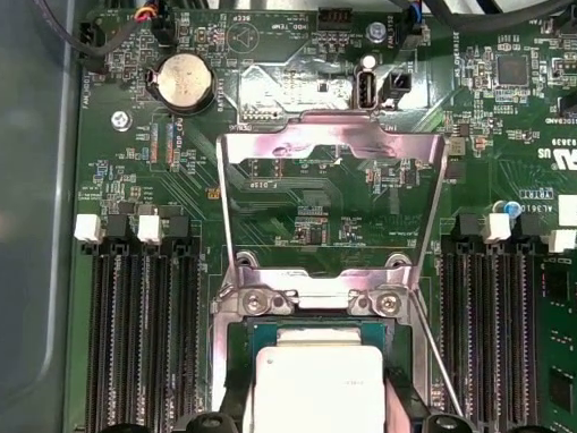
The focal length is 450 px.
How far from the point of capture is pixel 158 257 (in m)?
0.157

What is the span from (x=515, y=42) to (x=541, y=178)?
2.08 inches

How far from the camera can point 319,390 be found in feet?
0.485

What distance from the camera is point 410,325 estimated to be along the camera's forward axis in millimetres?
160

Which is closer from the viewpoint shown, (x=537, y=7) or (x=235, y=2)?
(x=537, y=7)

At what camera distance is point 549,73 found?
167 mm

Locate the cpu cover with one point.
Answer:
[328, 132]

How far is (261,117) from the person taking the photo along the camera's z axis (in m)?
0.166

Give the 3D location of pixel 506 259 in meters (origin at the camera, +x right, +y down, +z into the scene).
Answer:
(0.077, 0.015, 0.158)

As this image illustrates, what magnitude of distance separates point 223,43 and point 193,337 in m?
0.108

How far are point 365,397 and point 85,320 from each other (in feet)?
0.329

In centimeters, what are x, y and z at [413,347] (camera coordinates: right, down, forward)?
(4.4, 4.6, 16.0)

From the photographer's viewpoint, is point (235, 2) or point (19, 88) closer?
point (19, 88)

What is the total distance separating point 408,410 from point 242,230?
8.0 centimetres

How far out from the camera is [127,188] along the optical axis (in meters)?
0.165

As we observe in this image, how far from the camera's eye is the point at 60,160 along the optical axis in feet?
0.522

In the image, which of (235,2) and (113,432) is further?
(235,2)

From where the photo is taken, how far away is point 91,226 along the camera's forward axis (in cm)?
14.6
